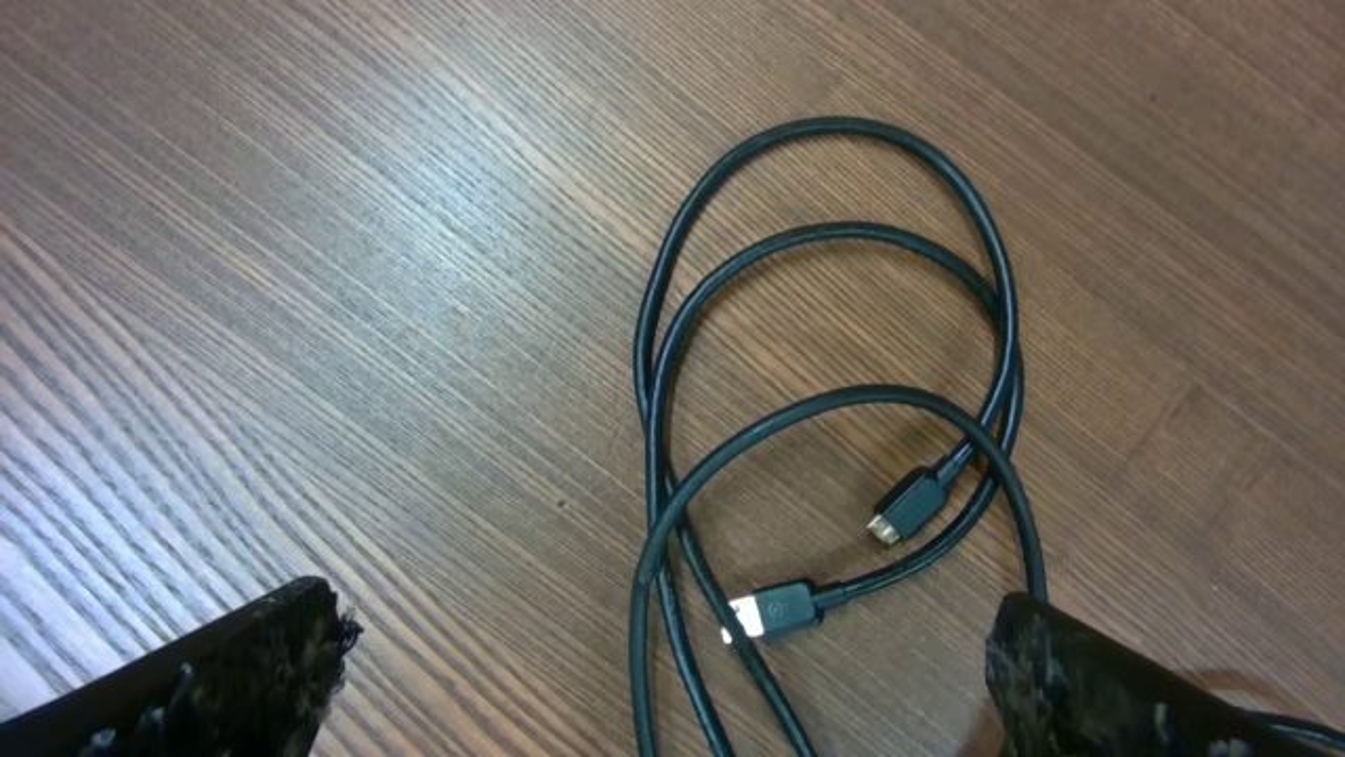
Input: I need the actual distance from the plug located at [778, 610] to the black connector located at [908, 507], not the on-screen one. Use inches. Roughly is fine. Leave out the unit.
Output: 2
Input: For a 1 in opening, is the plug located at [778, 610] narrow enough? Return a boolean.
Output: true
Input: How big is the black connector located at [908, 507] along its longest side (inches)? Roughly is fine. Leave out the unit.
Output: 1
